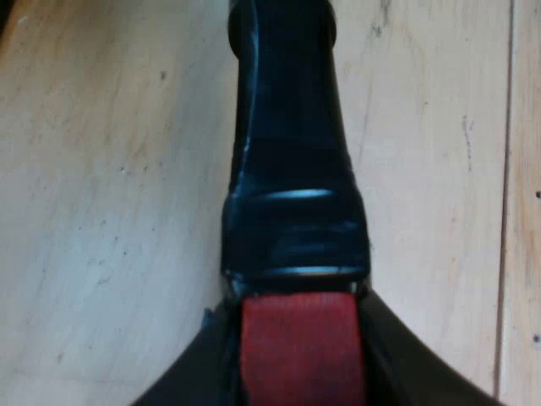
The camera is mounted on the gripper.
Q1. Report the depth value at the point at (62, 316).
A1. 0.219m, roughly.

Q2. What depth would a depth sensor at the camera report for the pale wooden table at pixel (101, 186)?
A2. 0.238m.

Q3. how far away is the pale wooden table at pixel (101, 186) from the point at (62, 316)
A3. Roughly 0.060m in a straight line.

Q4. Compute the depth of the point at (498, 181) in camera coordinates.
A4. Roughly 0.253m.

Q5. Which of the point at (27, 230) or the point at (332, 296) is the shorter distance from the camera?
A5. That would be the point at (332, 296).

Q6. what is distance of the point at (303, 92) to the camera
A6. 0.104m.

